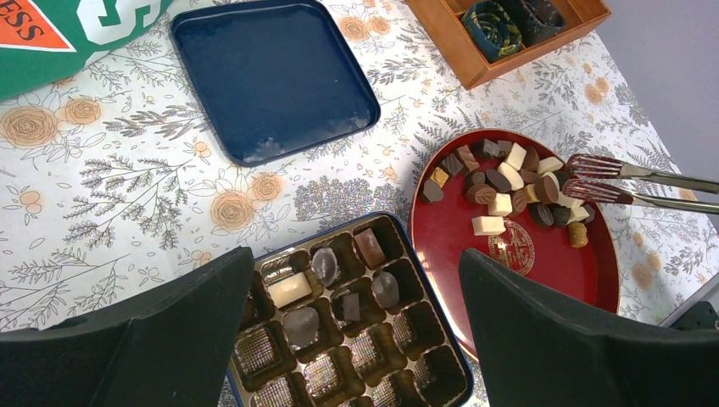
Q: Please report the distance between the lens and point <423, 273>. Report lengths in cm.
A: 33.3
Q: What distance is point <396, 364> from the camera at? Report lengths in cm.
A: 32.2
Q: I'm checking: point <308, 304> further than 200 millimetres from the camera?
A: Yes
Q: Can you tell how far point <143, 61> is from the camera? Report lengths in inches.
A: 14.2
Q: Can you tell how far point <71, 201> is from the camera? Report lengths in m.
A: 0.303
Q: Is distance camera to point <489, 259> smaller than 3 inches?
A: No
